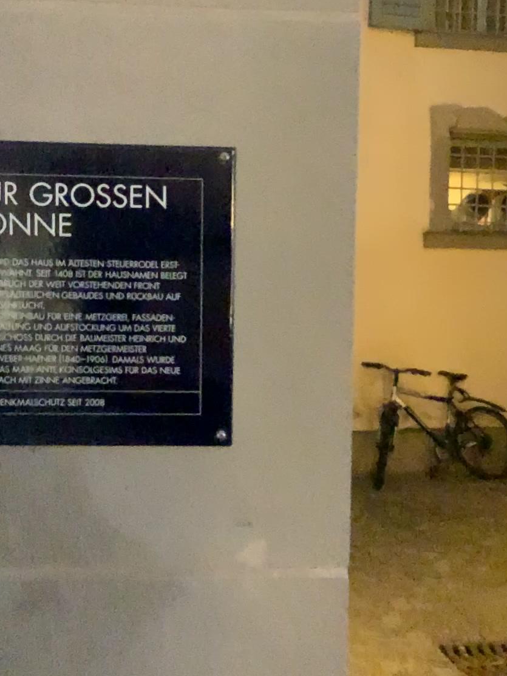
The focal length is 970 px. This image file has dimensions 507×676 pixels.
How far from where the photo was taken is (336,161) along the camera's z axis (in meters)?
0.90

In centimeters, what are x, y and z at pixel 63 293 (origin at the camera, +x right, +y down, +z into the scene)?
(-17, -4, 90)

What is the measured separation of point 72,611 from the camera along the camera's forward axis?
925mm

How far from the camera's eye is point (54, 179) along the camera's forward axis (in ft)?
2.93

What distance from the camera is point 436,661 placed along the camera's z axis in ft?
12.9

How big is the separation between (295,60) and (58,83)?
0.71 ft

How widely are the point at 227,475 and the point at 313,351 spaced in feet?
0.46

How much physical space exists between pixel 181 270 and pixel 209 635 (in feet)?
1.13

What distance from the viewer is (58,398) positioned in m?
0.91

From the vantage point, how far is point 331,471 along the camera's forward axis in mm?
904

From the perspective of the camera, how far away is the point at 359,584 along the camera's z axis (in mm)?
4952

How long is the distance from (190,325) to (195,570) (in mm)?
233

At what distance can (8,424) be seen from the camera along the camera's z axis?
2.99ft

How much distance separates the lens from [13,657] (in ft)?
3.05

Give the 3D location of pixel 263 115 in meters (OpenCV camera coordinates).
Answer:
(0.01, -0.20, 0.89)

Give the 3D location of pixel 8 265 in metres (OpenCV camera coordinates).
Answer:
(-0.22, -0.07, 0.90)
